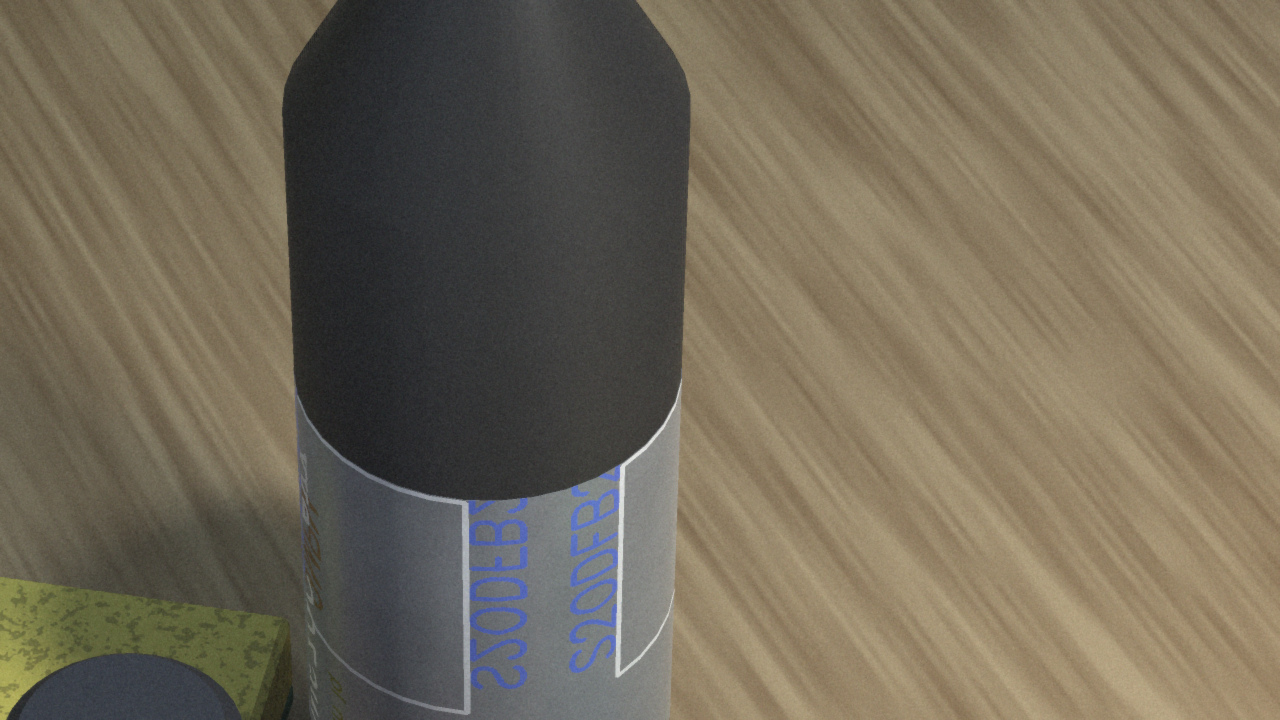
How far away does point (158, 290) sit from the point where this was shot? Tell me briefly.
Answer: Along the camera's viewing axis, point (158, 290) is 1.28 metres out.
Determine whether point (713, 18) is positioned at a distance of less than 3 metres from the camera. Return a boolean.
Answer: true
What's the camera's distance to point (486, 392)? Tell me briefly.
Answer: Point (486, 392) has a depth from the camera of 0.99 metres.
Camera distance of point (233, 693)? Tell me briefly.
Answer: The depth of point (233, 693) is 1.13 metres.
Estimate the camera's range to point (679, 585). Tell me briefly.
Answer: The camera is separated from point (679, 585) by 1.21 metres.
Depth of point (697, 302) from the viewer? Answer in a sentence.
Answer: The distance between the camera and point (697, 302) comes out to 1.28 metres.
